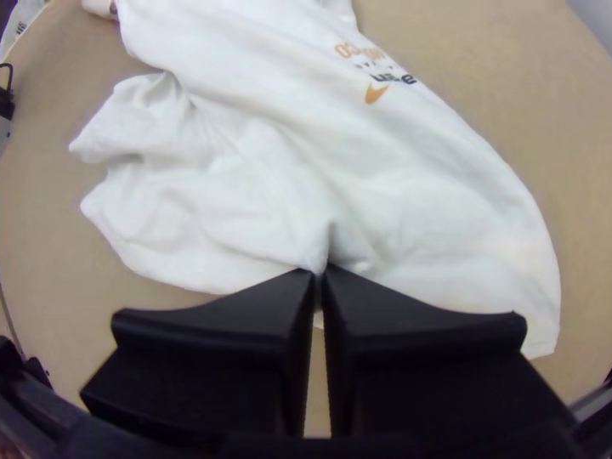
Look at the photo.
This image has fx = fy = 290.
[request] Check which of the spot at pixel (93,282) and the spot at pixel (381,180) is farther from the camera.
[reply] The spot at pixel (93,282).
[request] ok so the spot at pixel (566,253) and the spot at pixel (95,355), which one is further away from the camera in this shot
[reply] The spot at pixel (95,355).
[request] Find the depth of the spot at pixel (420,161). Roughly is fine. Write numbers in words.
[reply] Thirteen centimetres.
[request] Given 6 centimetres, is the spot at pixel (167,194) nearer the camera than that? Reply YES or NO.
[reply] NO.
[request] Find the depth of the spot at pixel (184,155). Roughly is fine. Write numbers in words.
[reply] Fourteen centimetres.
